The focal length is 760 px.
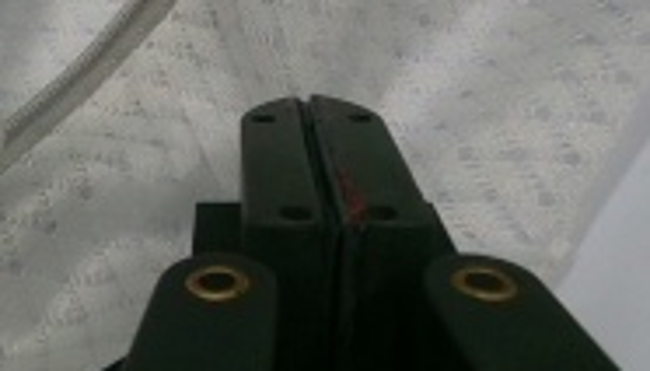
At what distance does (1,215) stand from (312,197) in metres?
0.056

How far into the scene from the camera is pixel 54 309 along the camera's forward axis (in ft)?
0.354

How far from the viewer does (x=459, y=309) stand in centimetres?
7.1

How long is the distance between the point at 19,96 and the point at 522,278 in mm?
91

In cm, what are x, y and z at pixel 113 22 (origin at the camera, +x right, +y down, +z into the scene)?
(-3.8, -2.9, 13.2)

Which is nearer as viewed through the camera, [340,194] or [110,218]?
[340,194]

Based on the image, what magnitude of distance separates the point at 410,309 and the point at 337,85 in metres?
0.066

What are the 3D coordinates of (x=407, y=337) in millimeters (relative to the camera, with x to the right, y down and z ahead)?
(8, 15, 79)

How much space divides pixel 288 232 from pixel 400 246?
0.037ft

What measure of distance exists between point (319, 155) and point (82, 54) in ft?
0.183

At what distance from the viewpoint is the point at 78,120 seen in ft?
0.406

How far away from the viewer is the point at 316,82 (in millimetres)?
136

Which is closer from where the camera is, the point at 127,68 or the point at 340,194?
the point at 340,194

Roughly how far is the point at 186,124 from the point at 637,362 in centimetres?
7.7

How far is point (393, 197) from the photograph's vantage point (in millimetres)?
84

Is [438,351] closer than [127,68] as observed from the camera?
Yes

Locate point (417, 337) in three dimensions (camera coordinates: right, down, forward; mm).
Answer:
(9, 14, 76)

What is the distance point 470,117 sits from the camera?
0.128 m

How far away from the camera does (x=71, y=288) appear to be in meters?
0.110

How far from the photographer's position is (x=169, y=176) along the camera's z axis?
12.1 cm

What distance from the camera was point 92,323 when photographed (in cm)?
10.6
